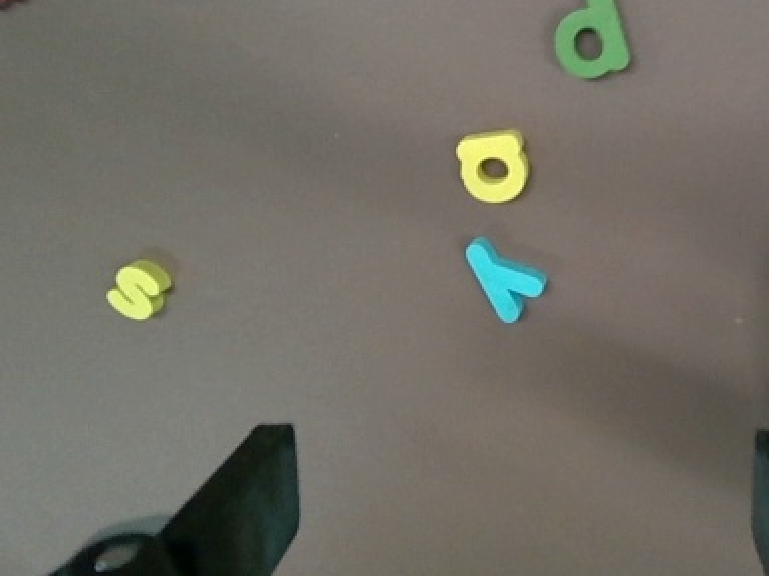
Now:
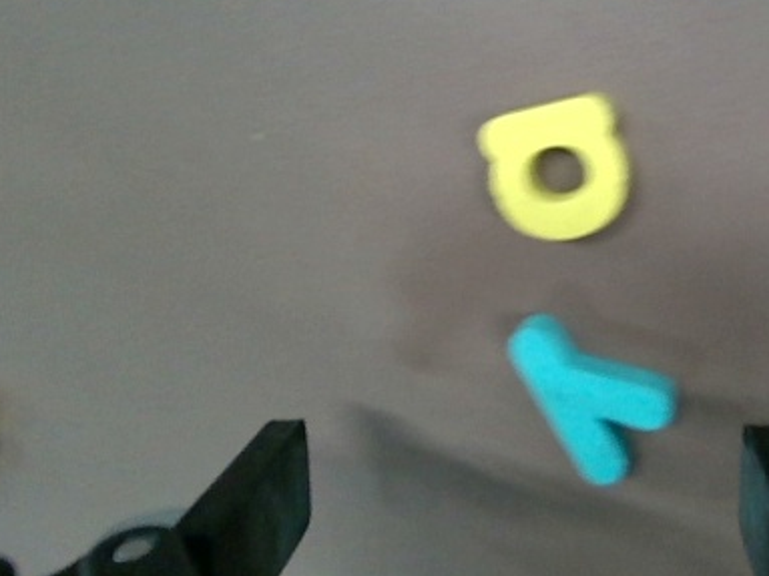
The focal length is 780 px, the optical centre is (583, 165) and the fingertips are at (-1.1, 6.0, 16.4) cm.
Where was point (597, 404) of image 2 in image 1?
[507, 283]
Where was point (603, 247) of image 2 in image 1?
[514, 207]
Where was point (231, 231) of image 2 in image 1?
[319, 184]
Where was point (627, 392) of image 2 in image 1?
[523, 278]
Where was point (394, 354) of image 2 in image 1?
[404, 250]
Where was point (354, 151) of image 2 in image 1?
[389, 148]
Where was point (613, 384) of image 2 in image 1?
[516, 273]
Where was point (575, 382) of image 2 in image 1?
[497, 271]
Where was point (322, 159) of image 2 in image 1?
[372, 150]
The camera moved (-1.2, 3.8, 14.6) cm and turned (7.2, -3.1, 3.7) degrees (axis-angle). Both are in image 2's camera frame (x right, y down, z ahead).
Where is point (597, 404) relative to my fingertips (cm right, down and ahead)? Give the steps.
Match in image 1: (507, 283)
Lens distortion: small
Without the rotation = (507, 283) rotated by (-7.2, 3.1, -3.7) degrees = (559, 389)
Disparity in x = 559 - 597 = -38 px
Pixels from centre = 559 - 583 = -24 px
Depth = (focal length × move right - pixels from centre × move ahead) / disparity = (780 × (-1.2) - (-24) × 14.6) / (-38) = (-936 - (-350.4)) / (-38) = -585.6 / (-38) = 15.4 cm
Right of the camera = (x - centre x) × depth / focal length = (597 - 583) × 15.4 / 780 = 0.3 cm
Down from the camera = (y - centre y) × depth / focal length = (404 - 165) × 15.4 / 780 = 4.7 cm
Offset = (right, down, depth) - fingertips = (0.3, 4.7, 15.4) - (-1.1, 6.0, 16.4) = (1.4, -1.3, -1.0) cm
Between the fingers? maybe
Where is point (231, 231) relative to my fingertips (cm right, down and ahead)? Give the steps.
Match in image 1: (319, 184)
Lens distortion: small
Without the rotation = (319, 184) rotated by (-7.2, 3.1, -3.7) degrees = (367, 297)
Disparity in x = 367 - 231 = 136 px
Pixels from centre = 367 - 583 = -216 px
Depth = (focal length × move right - pixels from centre × move ahead) / disparity = (780 × (-1.2) - (-216) × 14.6) / 136 = (-936 - (-3153.6)) / 136 = 2217.6 / 136 = 16.3 cm
Right of the camera = (x - centre x) × depth / focal length = (231 - 583) × 16.3 / 780 = -7.4 cm
Down from the camera = (y - centre y) × depth / focal length = (231 - 165) × 16.3 / 780 = 1.4 cm
Offset = (right, down, depth) - fingertips = (-7.4, 1.4, 16.3) - (-1.1, 6.0, 16.4) = (-6.3, -4.6, -0.1) cm
Between the fingers? no
